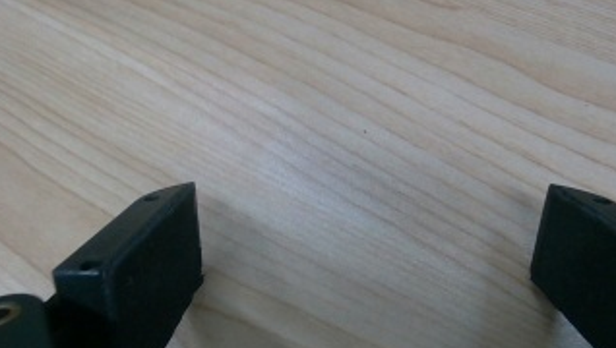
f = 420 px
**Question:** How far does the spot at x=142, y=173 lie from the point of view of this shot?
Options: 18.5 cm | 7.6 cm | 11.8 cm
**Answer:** 11.8 cm

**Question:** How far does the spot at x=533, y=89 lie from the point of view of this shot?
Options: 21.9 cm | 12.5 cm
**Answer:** 12.5 cm

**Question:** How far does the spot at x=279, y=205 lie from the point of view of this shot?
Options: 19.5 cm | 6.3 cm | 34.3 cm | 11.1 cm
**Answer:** 11.1 cm

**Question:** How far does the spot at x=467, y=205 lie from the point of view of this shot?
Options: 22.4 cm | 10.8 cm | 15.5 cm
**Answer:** 10.8 cm

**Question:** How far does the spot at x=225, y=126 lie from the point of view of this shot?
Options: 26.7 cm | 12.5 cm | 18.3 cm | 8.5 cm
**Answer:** 12.5 cm

